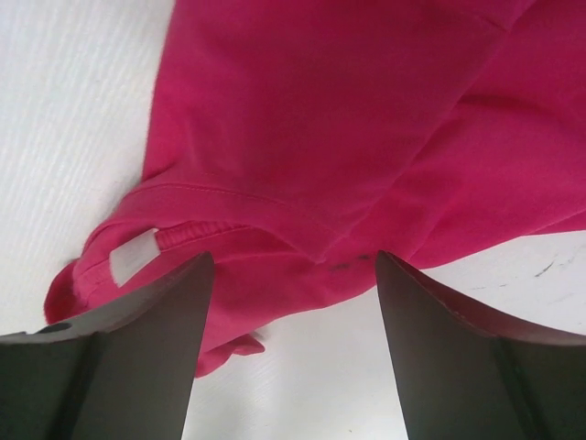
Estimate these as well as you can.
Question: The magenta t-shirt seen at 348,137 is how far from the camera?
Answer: Measured from the camera, the magenta t-shirt seen at 348,137 is 6.0 in away.

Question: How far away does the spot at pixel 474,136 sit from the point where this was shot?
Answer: The spot at pixel 474,136 sits 6.2 in from the camera.

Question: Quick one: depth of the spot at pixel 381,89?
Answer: The spot at pixel 381,89 lies at roughly 5.6 in from the camera.

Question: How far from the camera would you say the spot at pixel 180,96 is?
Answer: Relative to the camera, the spot at pixel 180,96 sits at a depth of 6.3 in.

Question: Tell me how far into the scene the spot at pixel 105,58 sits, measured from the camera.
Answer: The picture puts the spot at pixel 105,58 at a depth of 7.2 in.

